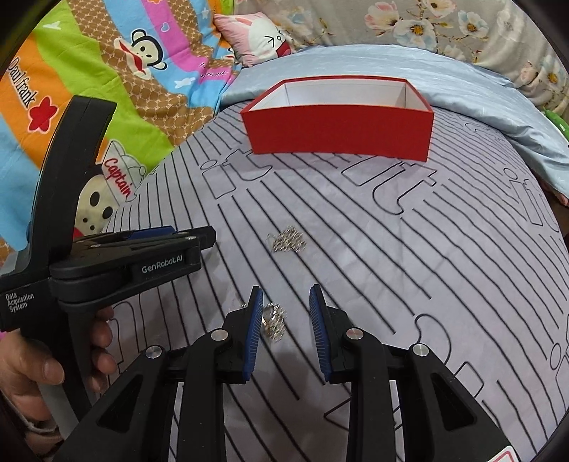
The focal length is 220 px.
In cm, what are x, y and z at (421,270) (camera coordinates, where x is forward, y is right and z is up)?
(14.2, 10.2, -2.4)

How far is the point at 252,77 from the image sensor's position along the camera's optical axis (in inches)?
21.23

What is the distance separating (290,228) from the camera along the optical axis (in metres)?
0.194

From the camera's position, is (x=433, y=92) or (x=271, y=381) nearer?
(x=271, y=381)

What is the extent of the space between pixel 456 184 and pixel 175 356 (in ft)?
0.902

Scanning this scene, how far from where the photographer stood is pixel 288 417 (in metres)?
0.102

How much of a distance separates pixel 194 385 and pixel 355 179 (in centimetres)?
21.8

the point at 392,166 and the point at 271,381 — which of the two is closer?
the point at 271,381

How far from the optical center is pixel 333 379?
0.211 feet

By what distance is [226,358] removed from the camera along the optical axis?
0.069 m

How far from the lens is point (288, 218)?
20.2 cm

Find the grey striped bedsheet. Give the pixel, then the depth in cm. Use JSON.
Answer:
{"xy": [391, 227], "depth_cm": 17.1}

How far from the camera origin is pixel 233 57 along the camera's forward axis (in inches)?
25.08

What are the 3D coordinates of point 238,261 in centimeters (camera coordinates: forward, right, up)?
(18.5, -4.0, -1.9)

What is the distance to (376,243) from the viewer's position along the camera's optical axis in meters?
0.166

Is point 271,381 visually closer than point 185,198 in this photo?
Yes

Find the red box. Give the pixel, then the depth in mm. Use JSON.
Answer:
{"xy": [341, 132], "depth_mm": 222}

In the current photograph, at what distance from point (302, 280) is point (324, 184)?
0.108 meters

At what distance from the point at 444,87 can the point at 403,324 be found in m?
0.546
